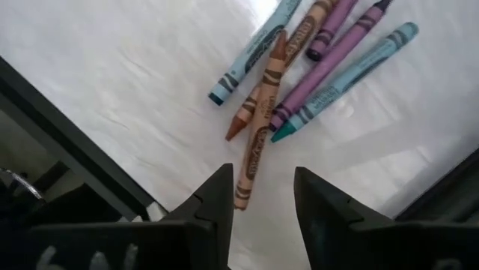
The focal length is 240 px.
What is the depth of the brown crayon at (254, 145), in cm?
11.9
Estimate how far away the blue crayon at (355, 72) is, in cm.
12.0
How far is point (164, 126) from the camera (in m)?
0.12
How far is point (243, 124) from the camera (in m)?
0.12
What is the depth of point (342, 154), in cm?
13.5
